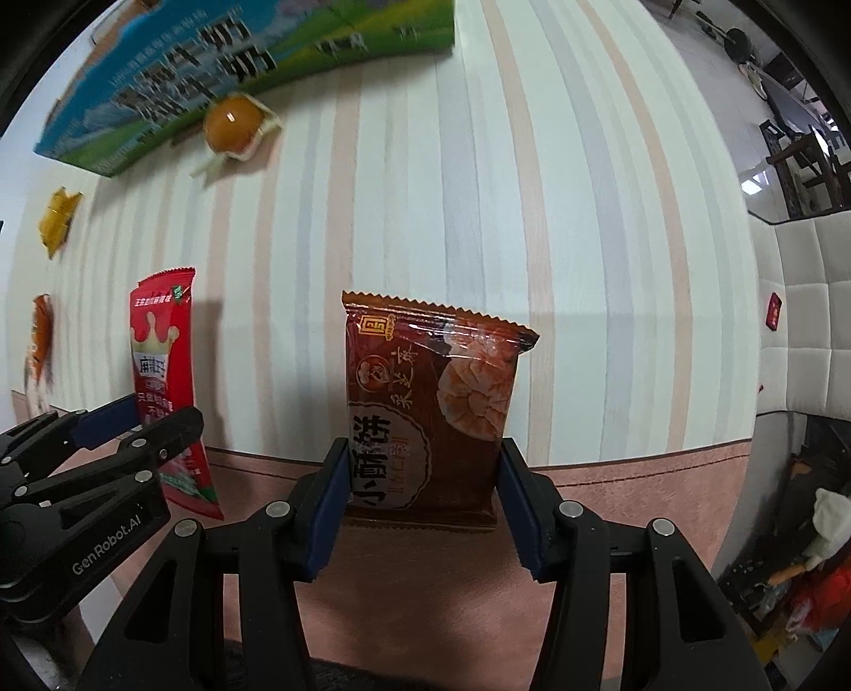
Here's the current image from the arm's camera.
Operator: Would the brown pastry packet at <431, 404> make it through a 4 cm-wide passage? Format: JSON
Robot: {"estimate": false}
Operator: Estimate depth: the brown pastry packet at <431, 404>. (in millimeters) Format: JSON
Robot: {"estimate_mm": 109}
